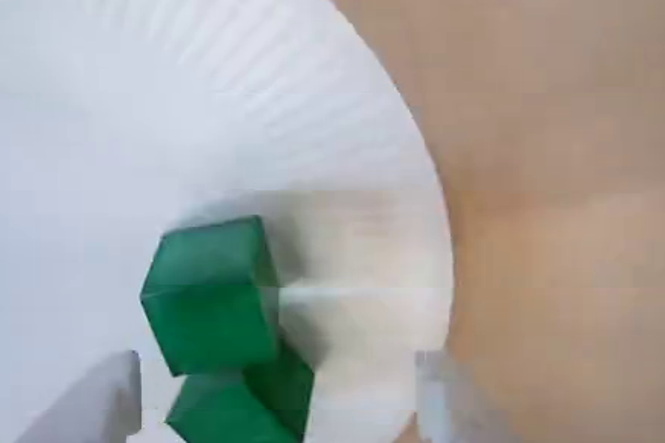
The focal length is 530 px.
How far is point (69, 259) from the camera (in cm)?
12.4
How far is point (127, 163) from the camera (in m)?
0.11
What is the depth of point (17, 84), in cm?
10.5
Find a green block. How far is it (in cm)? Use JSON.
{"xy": [210, 290], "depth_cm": 9.5}
